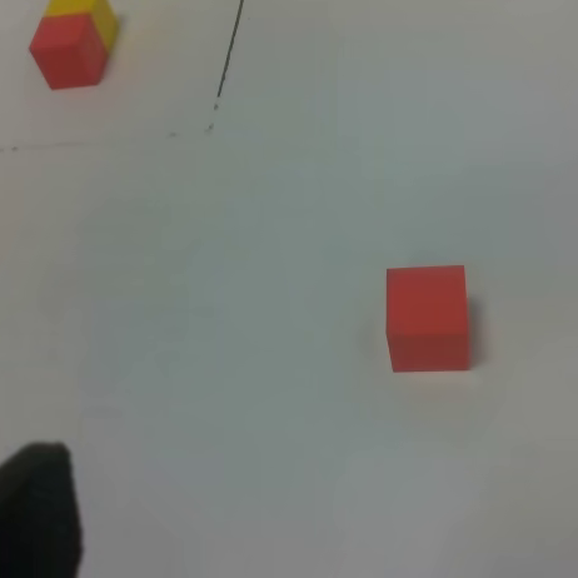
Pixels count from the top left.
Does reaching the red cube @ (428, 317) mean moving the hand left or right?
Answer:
right
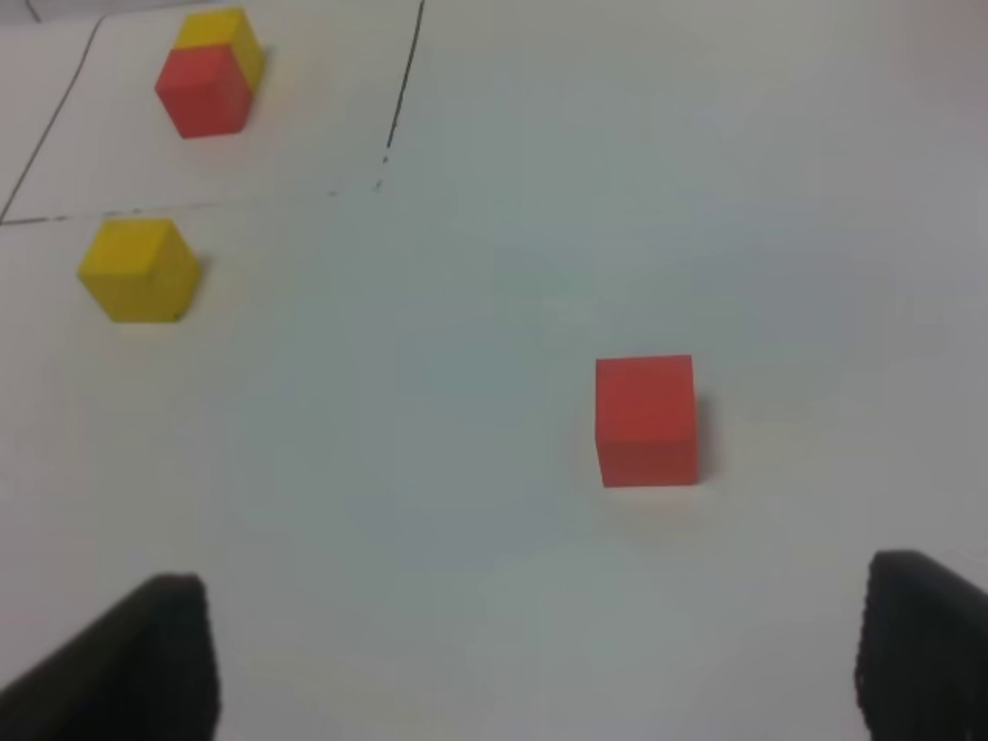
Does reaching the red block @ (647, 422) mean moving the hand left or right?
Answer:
right
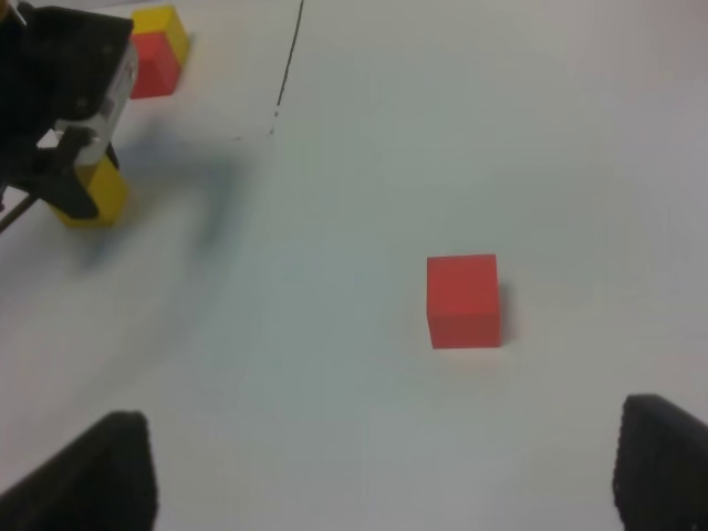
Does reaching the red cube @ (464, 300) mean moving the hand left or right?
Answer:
right
